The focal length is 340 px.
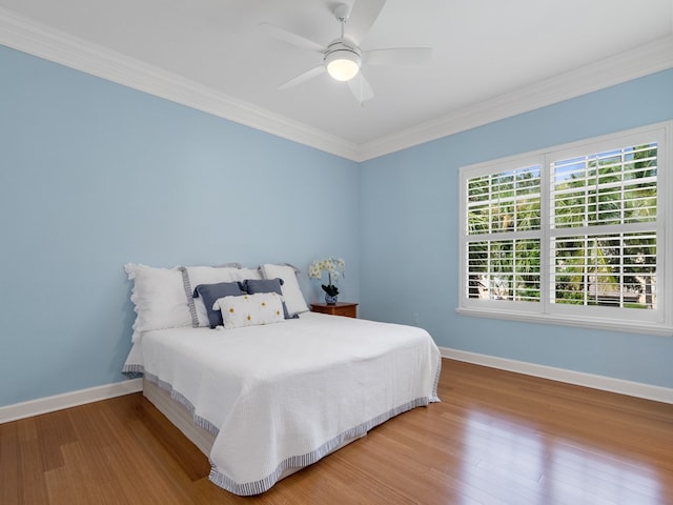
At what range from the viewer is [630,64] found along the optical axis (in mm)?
2750

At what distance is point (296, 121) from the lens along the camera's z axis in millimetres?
4035

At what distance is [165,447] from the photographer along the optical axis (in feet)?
6.52

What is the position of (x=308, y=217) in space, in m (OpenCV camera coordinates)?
(-0.35, -0.44, 4.32)

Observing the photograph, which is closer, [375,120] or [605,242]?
[605,242]

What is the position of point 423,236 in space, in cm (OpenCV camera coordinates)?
(106, -20, 420)

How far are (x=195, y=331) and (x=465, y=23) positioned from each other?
2.95 meters

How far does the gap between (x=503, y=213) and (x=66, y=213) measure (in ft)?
12.7

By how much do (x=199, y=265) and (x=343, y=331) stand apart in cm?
161

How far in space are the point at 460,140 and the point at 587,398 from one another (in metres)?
2.75

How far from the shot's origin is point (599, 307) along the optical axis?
2.92 m

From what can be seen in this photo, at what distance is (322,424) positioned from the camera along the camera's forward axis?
187 centimetres

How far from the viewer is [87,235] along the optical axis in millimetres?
2668

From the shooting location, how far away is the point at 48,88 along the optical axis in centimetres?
253

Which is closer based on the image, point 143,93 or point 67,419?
point 67,419

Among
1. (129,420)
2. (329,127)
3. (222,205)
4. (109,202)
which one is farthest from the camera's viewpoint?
(329,127)

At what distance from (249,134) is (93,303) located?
7.26ft

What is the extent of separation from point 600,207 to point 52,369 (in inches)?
178

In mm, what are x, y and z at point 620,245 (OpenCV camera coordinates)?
(2346, -56, 2824)

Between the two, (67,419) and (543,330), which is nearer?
(67,419)

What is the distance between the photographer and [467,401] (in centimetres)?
268

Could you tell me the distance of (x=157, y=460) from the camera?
1.86 meters

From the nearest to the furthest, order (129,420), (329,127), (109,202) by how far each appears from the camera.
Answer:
(129,420)
(109,202)
(329,127)
